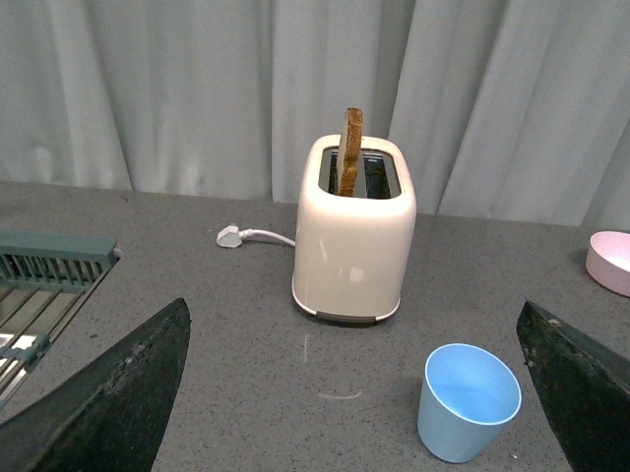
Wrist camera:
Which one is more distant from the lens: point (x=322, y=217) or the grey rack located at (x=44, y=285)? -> The grey rack located at (x=44, y=285).
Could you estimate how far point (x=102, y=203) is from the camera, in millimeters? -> 713 mm.
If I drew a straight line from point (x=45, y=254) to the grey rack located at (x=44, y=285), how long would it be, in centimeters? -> 5.1 cm.
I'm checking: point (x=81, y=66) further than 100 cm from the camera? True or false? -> False.
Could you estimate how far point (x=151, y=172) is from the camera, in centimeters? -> 74.5 cm.
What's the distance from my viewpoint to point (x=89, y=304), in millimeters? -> 494 mm.
